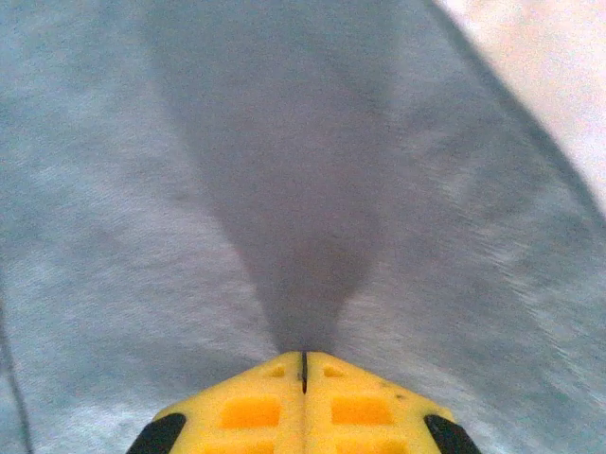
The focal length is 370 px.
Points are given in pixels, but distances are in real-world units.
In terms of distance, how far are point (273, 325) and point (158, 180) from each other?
0.156 feet

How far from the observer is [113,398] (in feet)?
0.34

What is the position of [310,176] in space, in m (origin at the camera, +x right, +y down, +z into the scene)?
(0.002, -0.013, 0.091)

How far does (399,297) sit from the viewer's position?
92mm

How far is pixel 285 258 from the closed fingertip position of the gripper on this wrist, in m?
0.03

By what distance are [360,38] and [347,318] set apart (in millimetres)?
67

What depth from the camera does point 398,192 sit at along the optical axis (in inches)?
3.51

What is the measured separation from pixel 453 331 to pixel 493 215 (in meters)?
0.03

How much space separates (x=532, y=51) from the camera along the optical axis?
0.08 meters

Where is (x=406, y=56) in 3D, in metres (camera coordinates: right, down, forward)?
(0.024, -0.041, 0.086)

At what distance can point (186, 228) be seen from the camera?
0.313 feet

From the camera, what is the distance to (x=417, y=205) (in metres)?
0.09

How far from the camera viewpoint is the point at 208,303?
0.10 m

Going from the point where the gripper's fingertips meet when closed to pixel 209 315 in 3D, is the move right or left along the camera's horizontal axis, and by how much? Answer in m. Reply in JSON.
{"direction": "left", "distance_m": 0.025}

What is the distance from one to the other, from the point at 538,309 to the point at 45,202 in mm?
129

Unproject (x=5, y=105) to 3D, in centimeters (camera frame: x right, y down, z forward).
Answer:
(-7.9, -3.3, 9.7)

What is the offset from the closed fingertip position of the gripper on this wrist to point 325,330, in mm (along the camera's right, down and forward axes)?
(5, -10, 1)

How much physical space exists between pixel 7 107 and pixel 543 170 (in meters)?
0.14

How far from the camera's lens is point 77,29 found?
0.306 feet

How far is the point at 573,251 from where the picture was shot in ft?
0.28

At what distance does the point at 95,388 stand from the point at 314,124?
0.09 metres
